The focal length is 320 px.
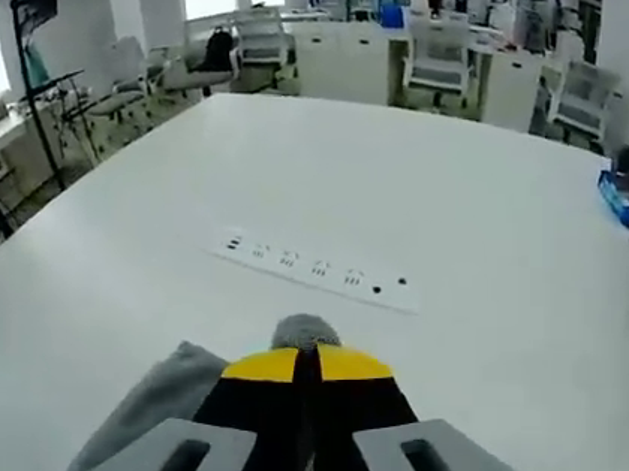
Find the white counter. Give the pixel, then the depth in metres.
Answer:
[372, 201], 0.484 metres

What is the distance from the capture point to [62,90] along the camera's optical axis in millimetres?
1491

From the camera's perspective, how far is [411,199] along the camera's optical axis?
1.593 ft

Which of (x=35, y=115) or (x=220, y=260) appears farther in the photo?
(x=35, y=115)

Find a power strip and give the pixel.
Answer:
(319, 271)

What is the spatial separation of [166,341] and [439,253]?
0.349 metres

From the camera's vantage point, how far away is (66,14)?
2517 millimetres

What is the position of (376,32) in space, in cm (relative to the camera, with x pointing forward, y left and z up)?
(220.8, -54.3, 167.3)

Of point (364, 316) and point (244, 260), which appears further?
point (244, 260)

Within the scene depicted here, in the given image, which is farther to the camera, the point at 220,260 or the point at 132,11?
the point at 132,11

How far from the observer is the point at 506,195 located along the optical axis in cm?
48.4

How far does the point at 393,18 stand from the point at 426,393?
126.88 inches

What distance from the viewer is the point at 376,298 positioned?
0.351m

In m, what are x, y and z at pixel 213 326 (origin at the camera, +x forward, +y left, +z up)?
(0.328, 0.109, -0.102)

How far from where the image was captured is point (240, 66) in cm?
227.1

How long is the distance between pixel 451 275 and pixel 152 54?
12.565 feet

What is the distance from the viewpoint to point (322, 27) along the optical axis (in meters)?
2.168

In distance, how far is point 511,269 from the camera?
36.5cm

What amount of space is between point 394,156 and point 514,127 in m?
2.141
